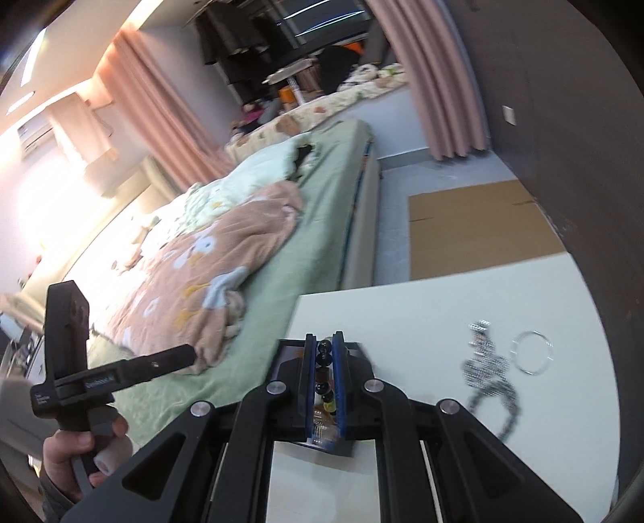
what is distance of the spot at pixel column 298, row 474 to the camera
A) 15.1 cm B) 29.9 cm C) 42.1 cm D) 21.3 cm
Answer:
D) 21.3 cm
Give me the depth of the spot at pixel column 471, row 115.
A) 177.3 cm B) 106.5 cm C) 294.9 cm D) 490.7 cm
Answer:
B) 106.5 cm
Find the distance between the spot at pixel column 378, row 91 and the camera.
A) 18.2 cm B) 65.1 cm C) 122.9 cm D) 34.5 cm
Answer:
C) 122.9 cm
